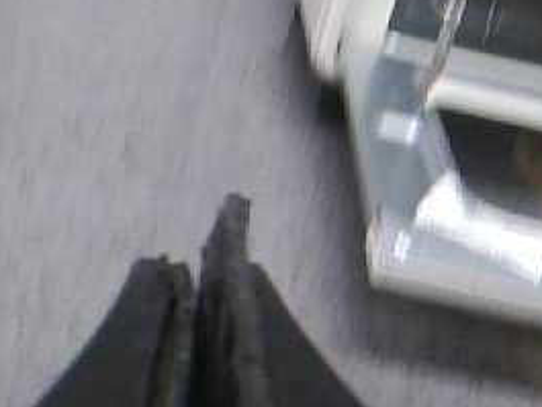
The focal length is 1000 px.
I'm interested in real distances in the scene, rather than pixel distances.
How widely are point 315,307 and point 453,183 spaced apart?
0.06 metres

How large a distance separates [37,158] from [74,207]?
33 millimetres

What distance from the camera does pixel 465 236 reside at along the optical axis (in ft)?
0.95

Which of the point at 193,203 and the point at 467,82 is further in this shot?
the point at 467,82

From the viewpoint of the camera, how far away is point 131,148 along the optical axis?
1.216ft

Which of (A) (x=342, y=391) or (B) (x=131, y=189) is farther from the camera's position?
(B) (x=131, y=189)

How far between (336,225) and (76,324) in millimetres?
117

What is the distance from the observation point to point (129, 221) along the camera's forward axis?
1.061 feet

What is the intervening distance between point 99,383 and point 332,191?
0.966 ft

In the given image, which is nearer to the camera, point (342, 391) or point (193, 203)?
point (342, 391)

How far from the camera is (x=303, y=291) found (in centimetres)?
31.4

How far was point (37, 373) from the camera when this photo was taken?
250mm

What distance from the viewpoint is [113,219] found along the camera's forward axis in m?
0.32

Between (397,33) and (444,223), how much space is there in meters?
0.15

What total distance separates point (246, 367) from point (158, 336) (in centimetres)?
1.2

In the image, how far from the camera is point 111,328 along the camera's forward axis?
0.10 meters

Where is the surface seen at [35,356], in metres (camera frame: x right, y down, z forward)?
(-0.059, 0.038, 0.255)

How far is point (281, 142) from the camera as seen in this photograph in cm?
41.0

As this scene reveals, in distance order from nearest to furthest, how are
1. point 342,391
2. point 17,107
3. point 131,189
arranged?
point 342,391, point 131,189, point 17,107

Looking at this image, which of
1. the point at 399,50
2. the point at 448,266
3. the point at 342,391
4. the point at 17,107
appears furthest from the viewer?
the point at 399,50

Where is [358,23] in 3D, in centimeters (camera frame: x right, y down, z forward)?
(3.6, -7.3, 40.5)

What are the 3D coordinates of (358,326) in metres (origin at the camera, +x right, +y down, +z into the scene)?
(0.026, 0.036, 0.305)

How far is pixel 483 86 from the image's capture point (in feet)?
1.31
